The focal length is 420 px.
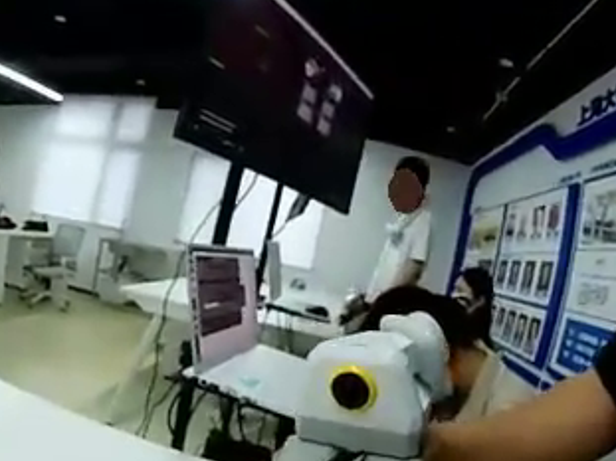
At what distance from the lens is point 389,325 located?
0.868ft

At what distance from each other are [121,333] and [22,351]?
3.713ft

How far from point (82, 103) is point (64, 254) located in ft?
6.745

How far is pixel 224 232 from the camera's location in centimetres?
89.4

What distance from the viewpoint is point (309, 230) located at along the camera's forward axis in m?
4.519

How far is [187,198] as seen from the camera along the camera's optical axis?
461.4 cm

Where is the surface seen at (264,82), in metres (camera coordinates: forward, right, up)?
(0.722, -0.074, 0.270)

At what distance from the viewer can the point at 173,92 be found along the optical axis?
15.379 feet

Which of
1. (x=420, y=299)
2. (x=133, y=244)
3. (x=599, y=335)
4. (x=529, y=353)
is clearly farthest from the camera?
(x=133, y=244)

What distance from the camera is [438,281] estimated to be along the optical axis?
13.840 ft

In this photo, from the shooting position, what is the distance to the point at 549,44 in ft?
6.874

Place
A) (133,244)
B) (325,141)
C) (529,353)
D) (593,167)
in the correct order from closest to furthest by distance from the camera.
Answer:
(325,141) → (593,167) → (529,353) → (133,244)

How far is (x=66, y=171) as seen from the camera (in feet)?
15.053

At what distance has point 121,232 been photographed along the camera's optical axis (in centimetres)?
453.5

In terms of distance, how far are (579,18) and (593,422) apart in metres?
2.302

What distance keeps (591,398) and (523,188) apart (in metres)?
2.921

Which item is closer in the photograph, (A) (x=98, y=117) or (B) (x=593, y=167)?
(B) (x=593, y=167)

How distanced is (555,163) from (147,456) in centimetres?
275.8

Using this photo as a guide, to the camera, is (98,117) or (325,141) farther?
(98,117)

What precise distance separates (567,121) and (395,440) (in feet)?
9.125

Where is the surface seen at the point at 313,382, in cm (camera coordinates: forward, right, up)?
(22.2, 0.4, -8.4)

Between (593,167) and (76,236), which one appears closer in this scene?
(593,167)

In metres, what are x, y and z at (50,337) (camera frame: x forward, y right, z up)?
(2.888, -2.112, -0.812)
